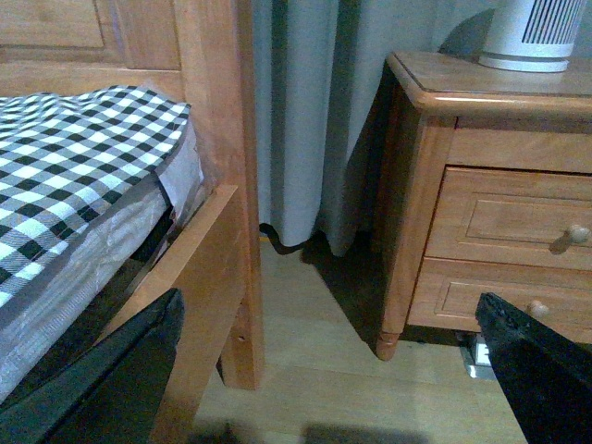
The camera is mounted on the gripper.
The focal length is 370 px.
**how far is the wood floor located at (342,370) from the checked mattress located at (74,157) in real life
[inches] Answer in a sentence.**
Measured point to point, the checked mattress located at (74,157) and the wood floor located at (342,370) are 22.7 inches apart.

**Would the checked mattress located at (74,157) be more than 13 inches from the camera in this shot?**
No

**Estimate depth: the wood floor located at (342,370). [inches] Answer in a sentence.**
Measured from the camera, the wood floor located at (342,370) is 26.6 inches away.

